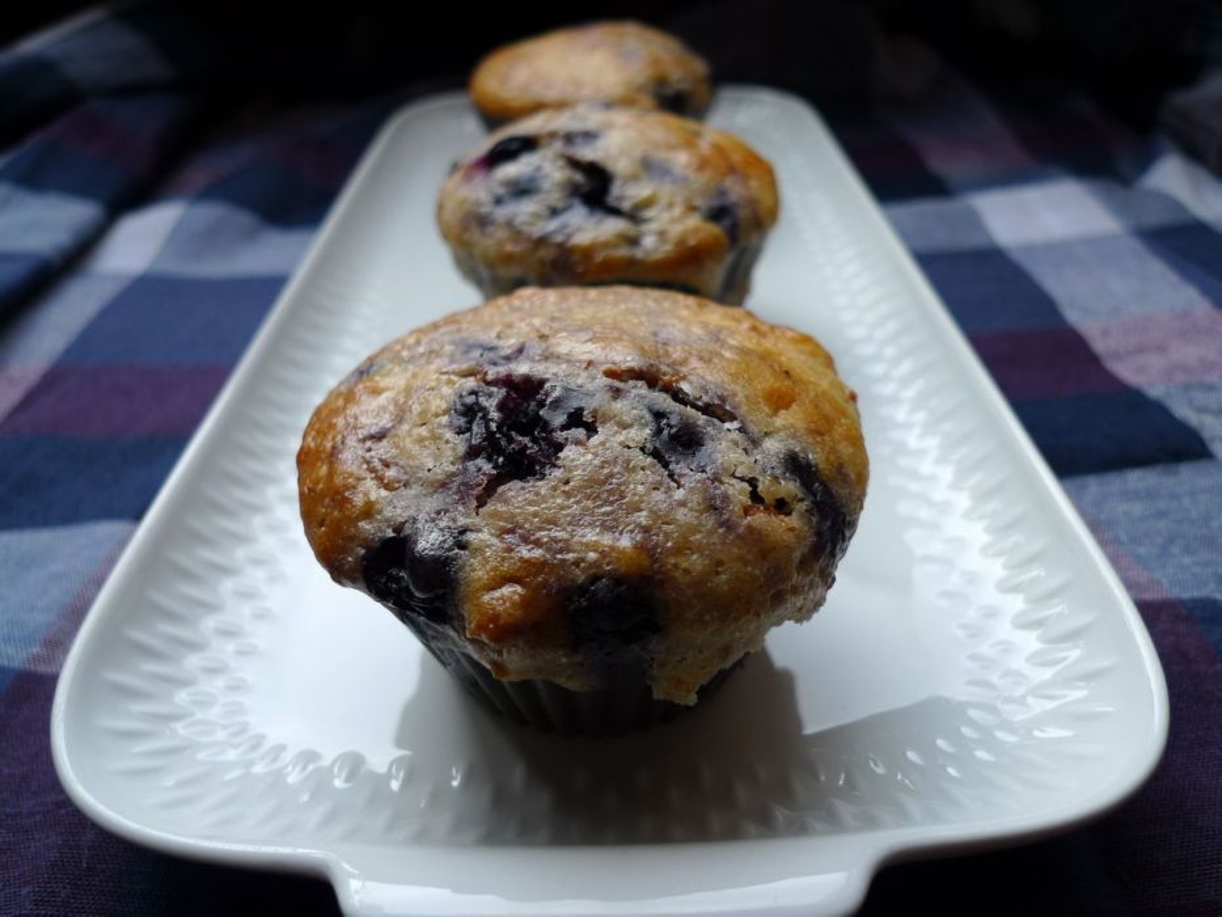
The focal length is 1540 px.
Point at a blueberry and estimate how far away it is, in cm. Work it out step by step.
Position in the image: (516, 427)
Opposite edges: (462, 457), (579, 393)
Span in pixels = sqrt((579 - 462)^2 + (457 - 393)^2) = 133 px
Physical span ≈ 1.7 cm
Depth = focal length * physical span / span in pixels = 1540 * 1.7 / 133 = 19.7 cm
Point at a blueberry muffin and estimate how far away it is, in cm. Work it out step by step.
Position in the image: (588, 495)
Opposite edges: (301, 503), (863, 487)
Span in pixels = sqrt((863 - 301)^2 + (503 - 487)^2) = 562 px
Physical span ≈ 7.1 cm
Depth = focal length * physical span / span in pixels = 1540 * 7.1 / 562 = 19.5 cm
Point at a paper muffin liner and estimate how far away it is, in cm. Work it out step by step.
Position in the image: (554, 698)
Opposite edges: (405, 622), (690, 709)
Span in pixels = sqrt((690 - 405)^2 + (709 - 622)^2) = 298 px
Physical span ≈ 3.9 cm
Depth = focal length * physical span / span in pixels = 1540 * 3.9 / 298 = 20.2 cm
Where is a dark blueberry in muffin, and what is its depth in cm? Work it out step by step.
Position in the image: (820, 506)
Opposite edges: (795, 452), (842, 556)
Span in pixels = sqrt((842 - 795)^2 + (556 - 452)^2) = 114 px
Physical span ≈ 1.5 cm
Depth = focal length * physical span / span in pixels = 1540 * 1.5 / 114 = 20.3 cm
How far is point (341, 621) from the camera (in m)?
0.226
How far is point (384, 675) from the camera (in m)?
0.218
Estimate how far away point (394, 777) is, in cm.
20.4
